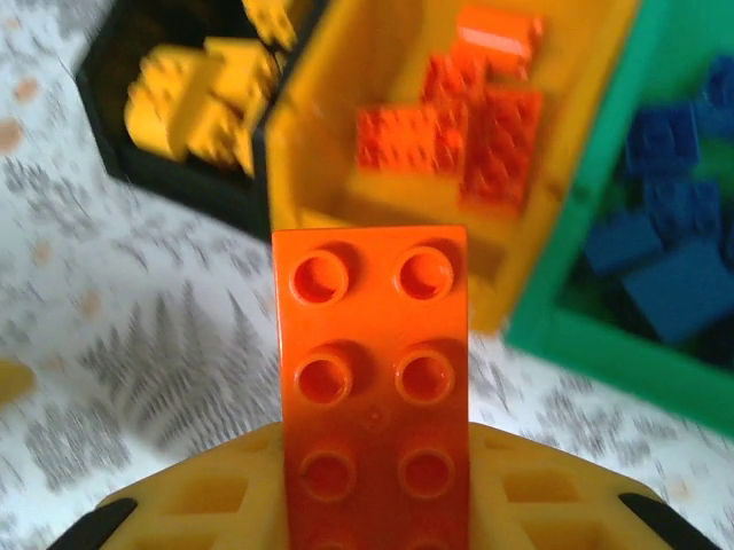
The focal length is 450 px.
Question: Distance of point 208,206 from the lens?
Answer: 245 mm

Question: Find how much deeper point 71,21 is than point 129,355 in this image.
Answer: 69 mm

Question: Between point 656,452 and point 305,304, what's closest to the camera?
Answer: point 305,304

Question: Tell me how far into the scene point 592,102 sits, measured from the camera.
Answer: 166 mm

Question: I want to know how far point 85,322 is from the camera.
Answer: 286 mm

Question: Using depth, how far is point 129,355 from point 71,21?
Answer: 270 mm

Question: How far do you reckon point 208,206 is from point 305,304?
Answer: 198 mm

